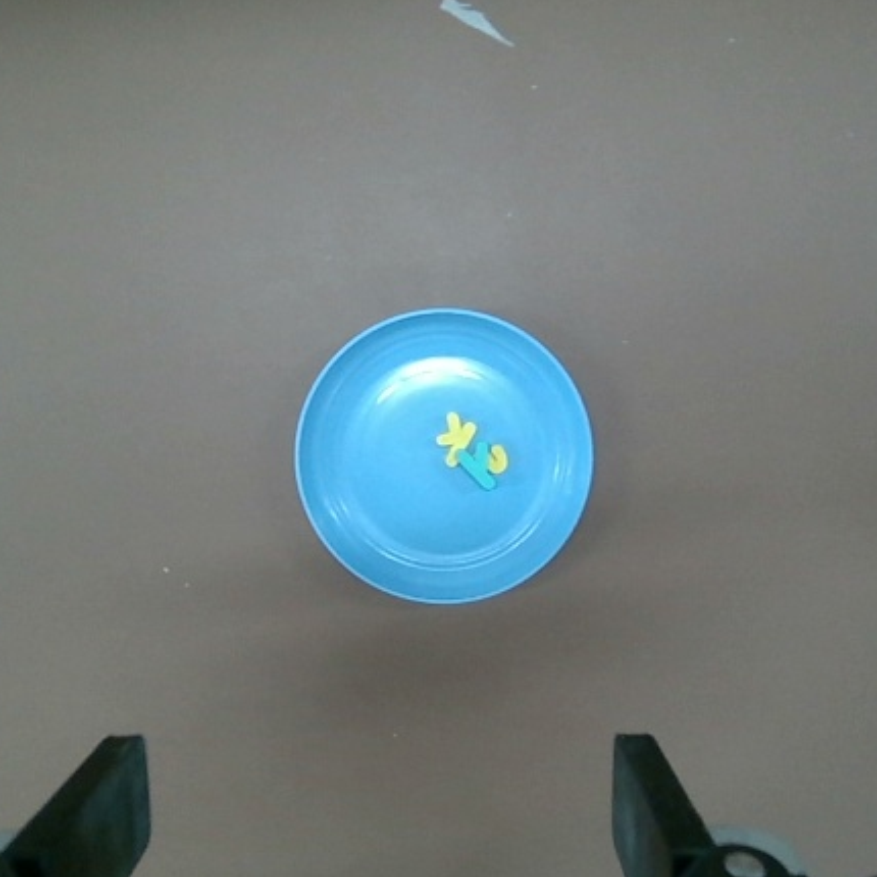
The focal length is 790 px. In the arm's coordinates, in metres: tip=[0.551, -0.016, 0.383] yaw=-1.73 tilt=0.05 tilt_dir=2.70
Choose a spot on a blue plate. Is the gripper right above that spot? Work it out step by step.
Blue plate: at (441, 443)
Going straight down, the gripper lands at: (425, 470)
Gap right in the picture ≈ 0.012 m
Gap up in the picture ≈ 0.019 m
Picture right, in the arm's axes = (cos(yaw), sin(yaw)) = (cos(-1.73), sin(-1.73)) = (-0.159, -0.987)
Picture up, in the arm's axes = (-sin(yaw), cos(yaw)) = (0.987, -0.159)
Move = gap right × picture right + gap up × picture up = 0.012 × (-0.159, -0.987) + 0.019 × (0.987, -0.159) = (0.017, -0.015) m
Goal = tip + move = (0.551, -0.016) + (0.017, -0.015) = (0.568, -0.031) m
Length of the move = √(0.017² + (-0.015)²) = 0.023 m
Lined up (within 0.02 m)? 0.023 ≥ 0.02, so no
